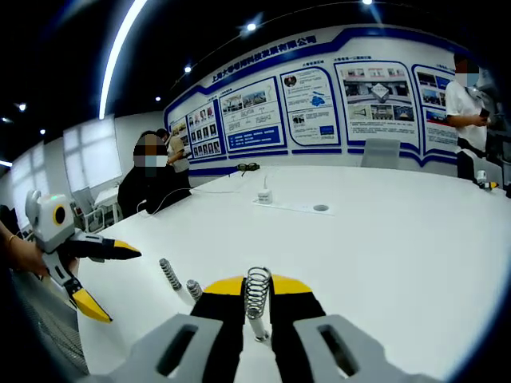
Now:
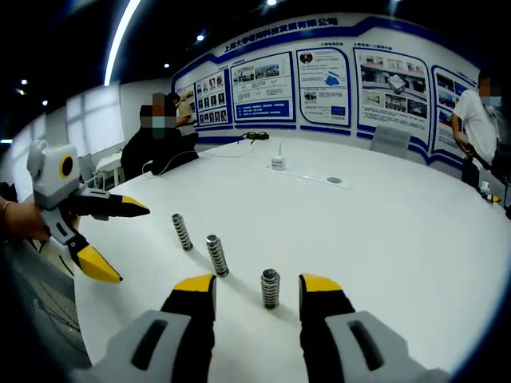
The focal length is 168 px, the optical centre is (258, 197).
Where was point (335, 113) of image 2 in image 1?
[324, 133]
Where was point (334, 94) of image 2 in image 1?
[321, 114]
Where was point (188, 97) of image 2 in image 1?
[181, 130]
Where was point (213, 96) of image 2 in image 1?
[205, 128]
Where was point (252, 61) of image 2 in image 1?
[239, 89]
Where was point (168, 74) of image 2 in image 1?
[161, 107]
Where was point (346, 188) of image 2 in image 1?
[332, 215]
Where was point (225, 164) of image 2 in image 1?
[215, 201]
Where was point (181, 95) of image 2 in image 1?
[174, 128]
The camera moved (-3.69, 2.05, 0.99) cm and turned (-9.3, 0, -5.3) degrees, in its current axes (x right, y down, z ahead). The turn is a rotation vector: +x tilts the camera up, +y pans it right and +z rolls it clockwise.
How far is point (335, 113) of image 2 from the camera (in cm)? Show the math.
Same point in image 1: (324, 133)
Lens distortion: too large to triangulate
Depth by eye ≈ 173.0 cm
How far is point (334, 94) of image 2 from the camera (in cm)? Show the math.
Same point in image 1: (321, 114)
Lens distortion: too large to triangulate
Depth by eye ≈ 161.1 cm
